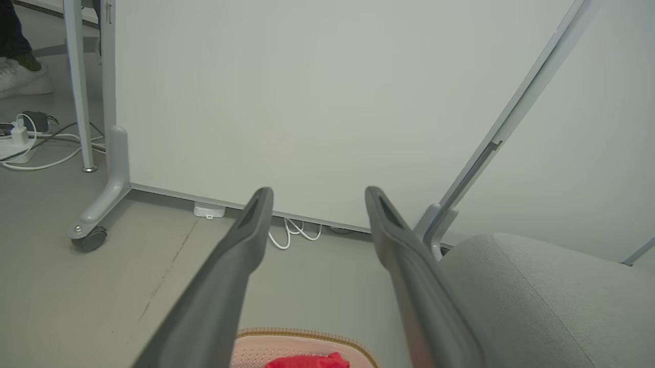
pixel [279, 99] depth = 62cm.
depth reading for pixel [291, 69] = 58cm.
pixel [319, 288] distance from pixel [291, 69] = 58cm.
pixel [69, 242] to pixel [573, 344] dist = 103cm.
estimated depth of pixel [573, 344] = 36cm.
